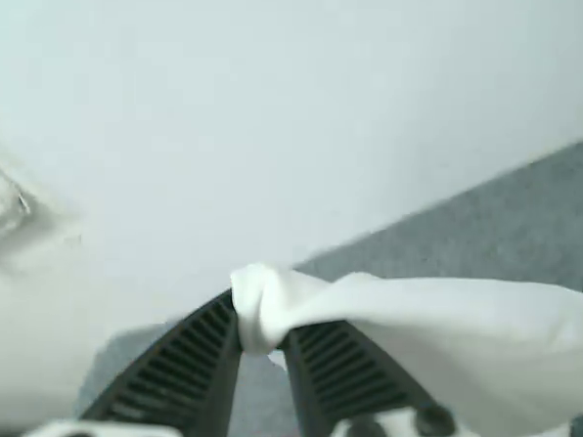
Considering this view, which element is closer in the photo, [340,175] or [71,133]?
[71,133]

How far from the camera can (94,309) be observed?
25.21 inches

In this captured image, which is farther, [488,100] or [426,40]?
[488,100]

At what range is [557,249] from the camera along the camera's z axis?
1.413ft

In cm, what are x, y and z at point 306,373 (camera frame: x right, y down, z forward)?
(0.3, 3.4, 9.6)

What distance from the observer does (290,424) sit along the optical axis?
441 millimetres

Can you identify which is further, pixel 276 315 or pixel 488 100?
pixel 488 100

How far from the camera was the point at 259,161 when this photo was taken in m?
0.51

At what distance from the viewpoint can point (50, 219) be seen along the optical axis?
21.26 inches

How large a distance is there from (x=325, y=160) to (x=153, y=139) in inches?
7.73

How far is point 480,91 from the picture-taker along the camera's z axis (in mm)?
486

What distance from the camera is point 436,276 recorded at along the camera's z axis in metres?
0.47

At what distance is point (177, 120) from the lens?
0.47 m

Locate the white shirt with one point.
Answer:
[439, 322]

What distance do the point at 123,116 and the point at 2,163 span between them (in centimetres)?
15.1

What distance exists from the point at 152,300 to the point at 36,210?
0.20m

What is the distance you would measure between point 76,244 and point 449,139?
0.48m

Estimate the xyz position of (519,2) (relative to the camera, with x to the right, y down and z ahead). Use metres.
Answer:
(0.223, -0.211, 0.430)
